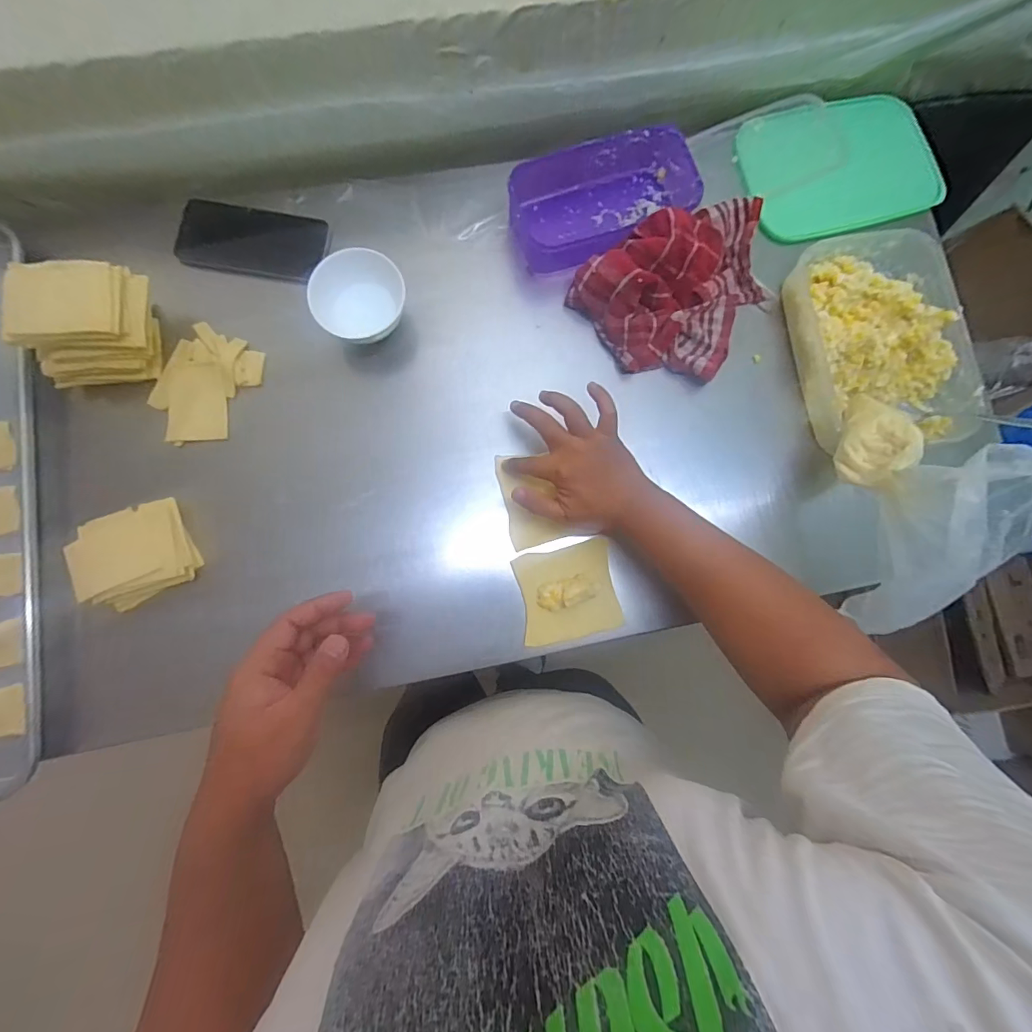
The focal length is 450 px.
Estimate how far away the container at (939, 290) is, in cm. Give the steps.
Edge pixels: (887, 229), (937, 443)
Physical size ≈ 25.8 cm
Apparent size = √((937 - 887)² + (443 - 229)²) = 220 px
Distance = focal length · physical size / apparent size = 450 · 25.8 / 220 = 52.8 cm
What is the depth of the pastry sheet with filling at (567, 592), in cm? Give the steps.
Edge pixels: (524, 640), (624, 618)
Physical size ≈ 11.2 cm
Apparent size = √((624 - 524)² + (640 - 618)²) = 102 px
Distance = focal length · physical size / apparent size = 450 · 11.2 / 102 = 49.4 cm
